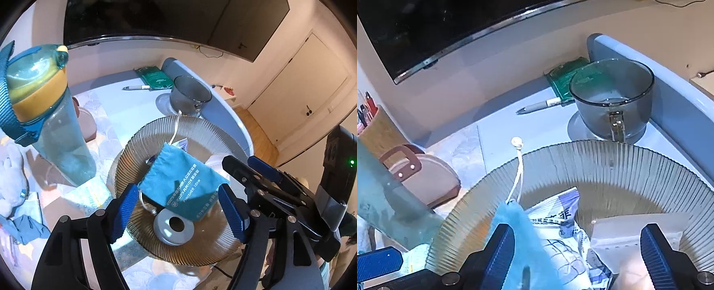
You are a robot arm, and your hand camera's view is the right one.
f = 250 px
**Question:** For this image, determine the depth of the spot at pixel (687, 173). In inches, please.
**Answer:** 7.1 in.

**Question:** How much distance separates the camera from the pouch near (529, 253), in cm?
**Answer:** 19.3 cm.

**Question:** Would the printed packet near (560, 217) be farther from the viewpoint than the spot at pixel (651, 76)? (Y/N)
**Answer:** N.

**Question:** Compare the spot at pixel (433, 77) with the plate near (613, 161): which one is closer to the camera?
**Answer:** The plate near (613, 161).

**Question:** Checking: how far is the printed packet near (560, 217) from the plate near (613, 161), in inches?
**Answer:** 3.2 in.

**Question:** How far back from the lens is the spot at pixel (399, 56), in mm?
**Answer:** 309 mm.

